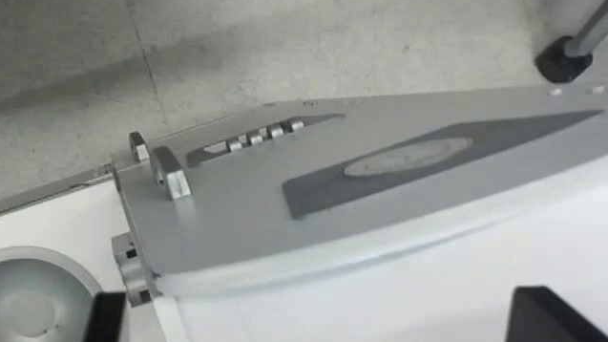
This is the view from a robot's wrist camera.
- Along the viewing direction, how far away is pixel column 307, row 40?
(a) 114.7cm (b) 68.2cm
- (a)
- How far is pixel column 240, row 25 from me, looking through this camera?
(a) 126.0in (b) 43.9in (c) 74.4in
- (b)
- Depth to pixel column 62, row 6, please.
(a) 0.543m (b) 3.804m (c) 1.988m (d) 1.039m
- (d)
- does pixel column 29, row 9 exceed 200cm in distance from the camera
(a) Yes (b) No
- (b)
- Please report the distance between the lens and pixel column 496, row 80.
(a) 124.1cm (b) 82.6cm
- (a)
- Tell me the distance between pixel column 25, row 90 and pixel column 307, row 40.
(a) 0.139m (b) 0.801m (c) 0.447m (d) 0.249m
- (c)
